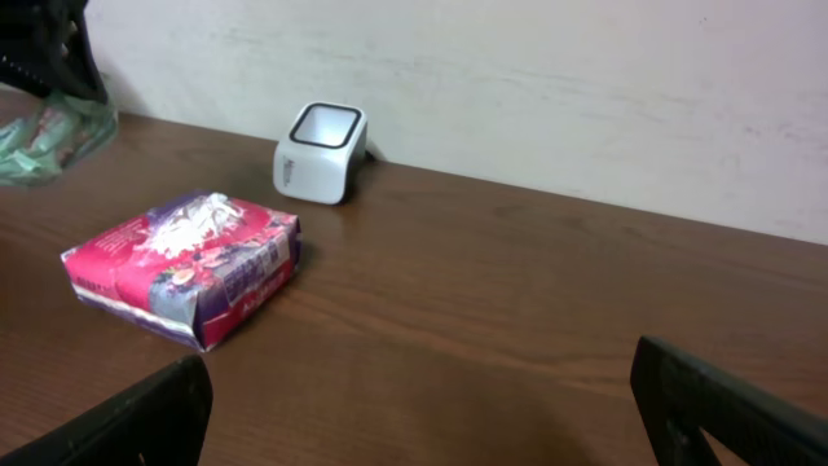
What's the distance to the pink box at (185, 267) from the camera position, in cm? Number only.
28.6
Which direction, left or right, aligns the end effector with the pink box at (185, 267)?
left
